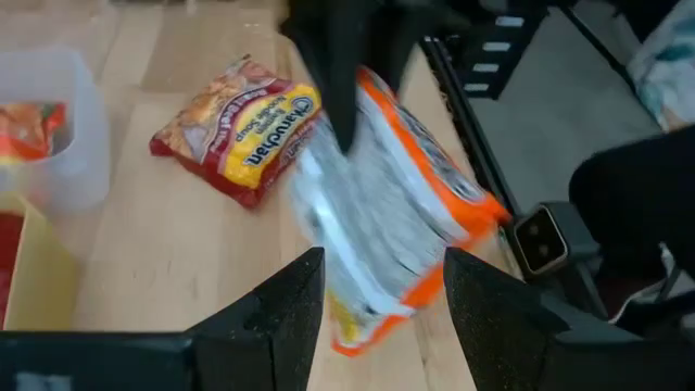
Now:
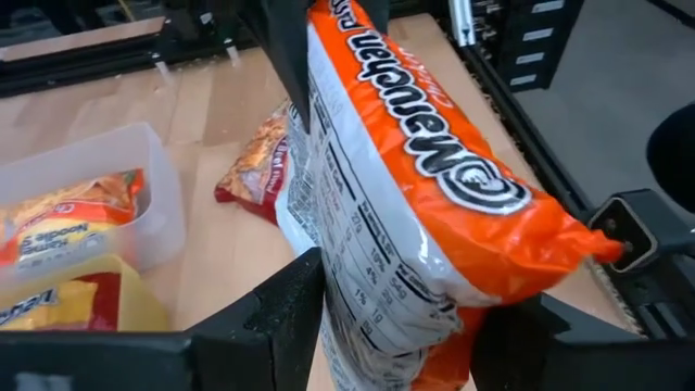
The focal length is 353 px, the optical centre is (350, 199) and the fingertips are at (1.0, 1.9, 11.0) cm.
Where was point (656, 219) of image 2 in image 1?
[570, 230]
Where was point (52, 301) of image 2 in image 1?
out of view
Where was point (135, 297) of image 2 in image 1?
[39, 244]
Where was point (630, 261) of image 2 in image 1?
[543, 263]
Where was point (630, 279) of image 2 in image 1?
[540, 280]
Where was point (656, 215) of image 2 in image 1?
[571, 226]
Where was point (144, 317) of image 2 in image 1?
[50, 267]
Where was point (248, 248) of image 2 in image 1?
[181, 207]
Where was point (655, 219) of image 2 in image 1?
[570, 230]
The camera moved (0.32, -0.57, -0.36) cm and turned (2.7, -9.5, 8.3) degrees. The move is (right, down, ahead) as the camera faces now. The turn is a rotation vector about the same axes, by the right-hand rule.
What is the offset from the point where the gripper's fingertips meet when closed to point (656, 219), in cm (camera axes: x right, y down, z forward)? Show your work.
In image 1: (570, 230)
Lens distortion: small, but the point shifts too little to triangulate reliably
Estimated depth ≈ 23.1 cm
Right of the camera ≈ 20.3 cm
Down from the camera ≈ 1.4 cm
Offset = (right, down, depth) - fingertips = (20.3, 1.4, 23.1) - (1.0, 1.9, 11.0) = (19.3, -0.5, 12.1) cm
Is that point where the fingertips would close? no
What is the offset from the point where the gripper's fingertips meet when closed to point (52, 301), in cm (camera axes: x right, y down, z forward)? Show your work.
In image 1: out of view, so can't triangulate
Estimated depth ≈ 22.9 cm
Right of the camera ≈ -19.6 cm
Down from the camera ≈ 6.7 cm
Offset = (right, down, depth) - fingertips = (-19.6, 6.7, 22.9) - (1.0, 1.9, 11.0) = (-20.6, 4.8, 11.9) cm
Is that point where the fingertips would close? no
